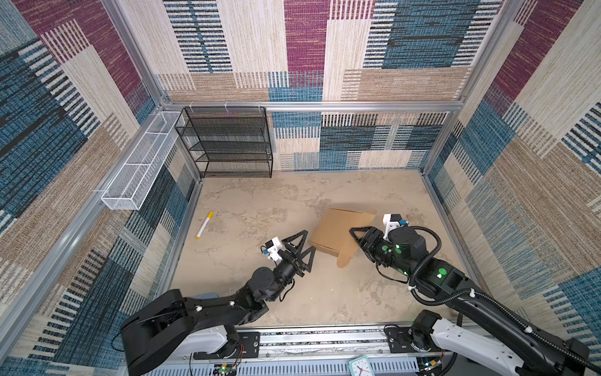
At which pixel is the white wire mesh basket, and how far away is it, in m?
(130, 186), 0.718 m
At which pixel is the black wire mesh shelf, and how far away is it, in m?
(224, 141), 1.126 m
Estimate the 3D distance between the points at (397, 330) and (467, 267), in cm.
43.8
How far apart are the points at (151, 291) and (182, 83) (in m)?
0.782
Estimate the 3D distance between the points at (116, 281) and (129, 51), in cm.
73.7
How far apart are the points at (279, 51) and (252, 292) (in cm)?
77.2
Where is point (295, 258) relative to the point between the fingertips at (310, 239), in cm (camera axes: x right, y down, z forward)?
-4.1, 3.6, -8.6
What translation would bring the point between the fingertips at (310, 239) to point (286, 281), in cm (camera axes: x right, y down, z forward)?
-6.9, 10.2, -7.8
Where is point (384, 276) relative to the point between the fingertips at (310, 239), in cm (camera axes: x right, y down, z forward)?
19.1, 7.2, -12.2
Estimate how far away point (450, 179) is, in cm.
109.2
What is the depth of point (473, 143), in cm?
93.2
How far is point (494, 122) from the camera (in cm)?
83.2
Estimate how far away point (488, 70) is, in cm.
86.0
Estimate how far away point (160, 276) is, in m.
0.926
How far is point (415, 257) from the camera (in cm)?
53.2
